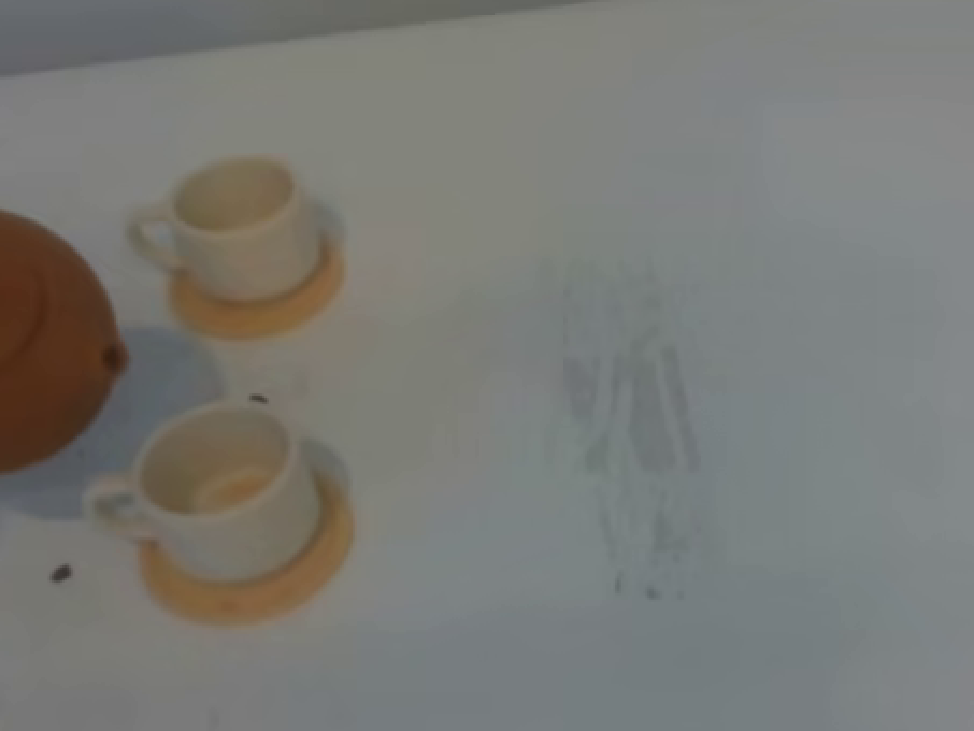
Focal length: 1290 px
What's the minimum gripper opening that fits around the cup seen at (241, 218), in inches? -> 2.7
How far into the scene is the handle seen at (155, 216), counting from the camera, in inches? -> 20.0
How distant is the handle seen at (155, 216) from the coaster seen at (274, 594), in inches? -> 7.0
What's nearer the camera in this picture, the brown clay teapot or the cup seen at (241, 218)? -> brown clay teapot
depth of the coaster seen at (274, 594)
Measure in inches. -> 16.6
